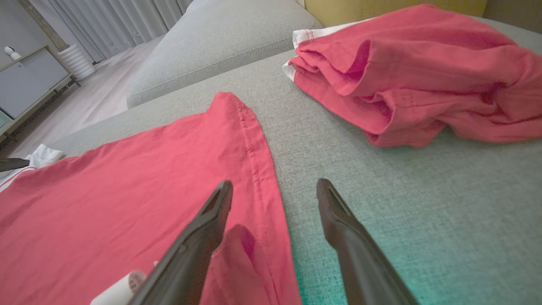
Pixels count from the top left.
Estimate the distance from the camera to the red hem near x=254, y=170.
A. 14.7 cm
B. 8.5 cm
A.
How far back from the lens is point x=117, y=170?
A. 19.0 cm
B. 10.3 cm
A.
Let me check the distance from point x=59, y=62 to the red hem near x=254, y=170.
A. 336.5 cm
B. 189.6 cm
A.
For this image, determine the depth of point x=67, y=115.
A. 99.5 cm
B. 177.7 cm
B.
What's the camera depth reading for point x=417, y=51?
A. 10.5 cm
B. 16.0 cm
A.
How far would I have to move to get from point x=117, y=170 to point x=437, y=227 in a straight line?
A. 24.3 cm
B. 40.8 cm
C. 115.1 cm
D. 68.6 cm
A.
